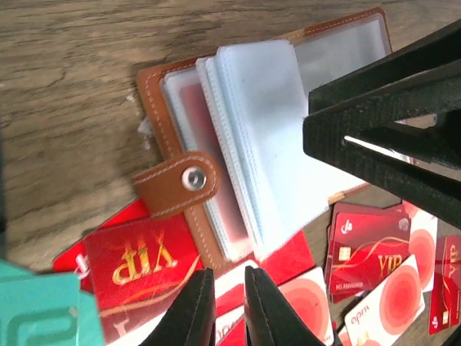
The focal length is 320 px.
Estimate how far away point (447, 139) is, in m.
0.143
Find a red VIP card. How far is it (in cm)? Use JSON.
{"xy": [445, 299], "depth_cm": 29.0}
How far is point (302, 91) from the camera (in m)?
0.165
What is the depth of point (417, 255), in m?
0.262
